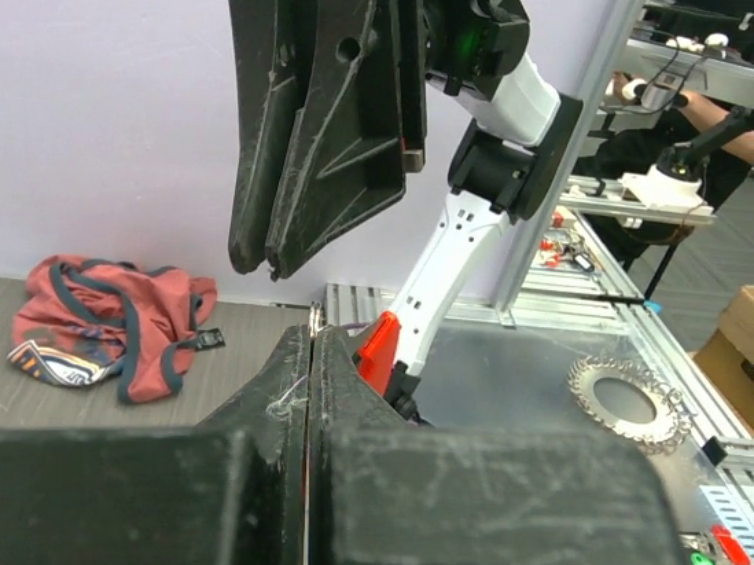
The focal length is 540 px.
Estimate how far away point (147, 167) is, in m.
0.774
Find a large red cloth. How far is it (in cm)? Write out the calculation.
Location: (96, 320)
Edge pixels: (25, 304), (195, 346)
Size in the image = √((195 - 25)² + (346 - 304)²) = 175 px
Actual size ≈ 23.3 cm
Distance = focal length · actual size / size in the image = 540 · 23.3 / 175 = 71.9 cm
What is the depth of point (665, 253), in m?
1.748
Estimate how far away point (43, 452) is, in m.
0.034
